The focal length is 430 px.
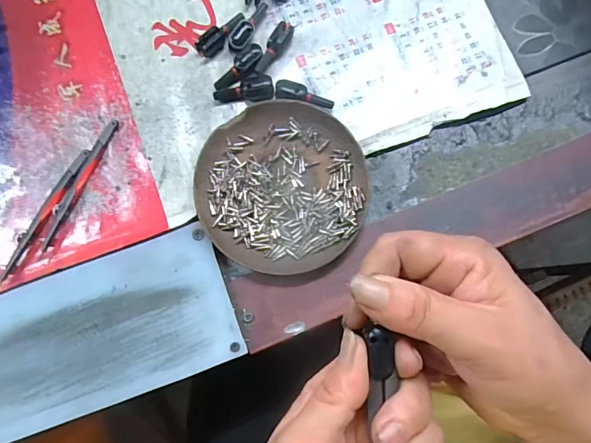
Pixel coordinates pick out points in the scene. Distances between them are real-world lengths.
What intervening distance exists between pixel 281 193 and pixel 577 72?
23.7cm

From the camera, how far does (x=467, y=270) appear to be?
0.197 meters

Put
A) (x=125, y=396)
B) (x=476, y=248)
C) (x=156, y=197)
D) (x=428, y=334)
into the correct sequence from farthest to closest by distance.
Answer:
(x=156, y=197) → (x=125, y=396) → (x=476, y=248) → (x=428, y=334)

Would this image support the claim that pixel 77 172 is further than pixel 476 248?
Yes

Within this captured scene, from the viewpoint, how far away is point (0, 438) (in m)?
0.281

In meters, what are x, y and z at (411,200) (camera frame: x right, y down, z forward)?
(0.082, -0.015, 0.307)

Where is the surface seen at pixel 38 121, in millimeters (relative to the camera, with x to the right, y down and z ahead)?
(-189, -73, 319)

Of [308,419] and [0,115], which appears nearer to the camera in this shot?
[308,419]

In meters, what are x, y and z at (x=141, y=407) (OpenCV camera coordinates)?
(-0.253, 0.306, 0.712)

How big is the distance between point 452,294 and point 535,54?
0.227 m

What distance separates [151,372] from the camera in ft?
0.926

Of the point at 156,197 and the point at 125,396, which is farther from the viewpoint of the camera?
the point at 156,197

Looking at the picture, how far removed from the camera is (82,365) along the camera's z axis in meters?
0.283

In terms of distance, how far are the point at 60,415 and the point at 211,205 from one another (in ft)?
0.542

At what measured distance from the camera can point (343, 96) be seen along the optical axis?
0.318m

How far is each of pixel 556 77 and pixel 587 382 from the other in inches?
9.15

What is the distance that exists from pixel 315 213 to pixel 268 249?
0.040m

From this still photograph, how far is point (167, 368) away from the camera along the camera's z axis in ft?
0.925

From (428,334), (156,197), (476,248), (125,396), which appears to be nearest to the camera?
(428,334)

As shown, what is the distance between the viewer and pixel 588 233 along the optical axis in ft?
3.107

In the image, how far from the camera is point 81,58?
1.080 feet

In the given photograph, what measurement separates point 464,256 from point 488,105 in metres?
0.160

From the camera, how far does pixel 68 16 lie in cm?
33.5
